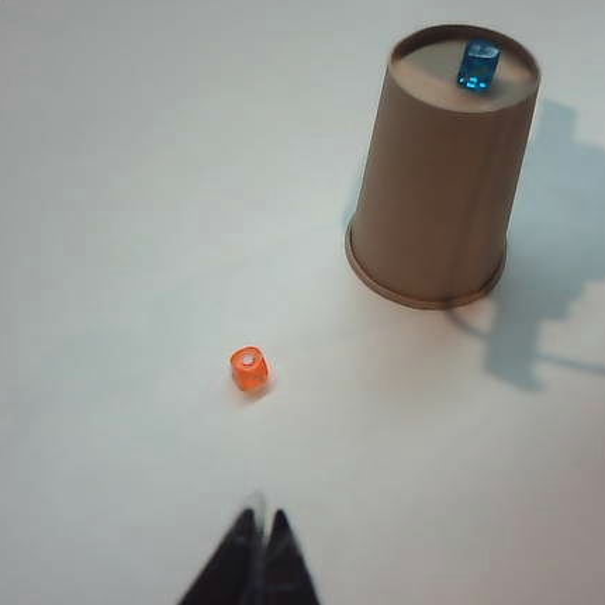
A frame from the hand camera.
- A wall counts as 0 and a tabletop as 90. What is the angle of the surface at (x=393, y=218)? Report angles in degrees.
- 5°
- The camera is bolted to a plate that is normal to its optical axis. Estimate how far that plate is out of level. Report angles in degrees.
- 37°
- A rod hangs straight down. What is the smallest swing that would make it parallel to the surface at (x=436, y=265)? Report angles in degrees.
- 5°
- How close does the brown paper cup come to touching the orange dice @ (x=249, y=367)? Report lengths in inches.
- 2 inches
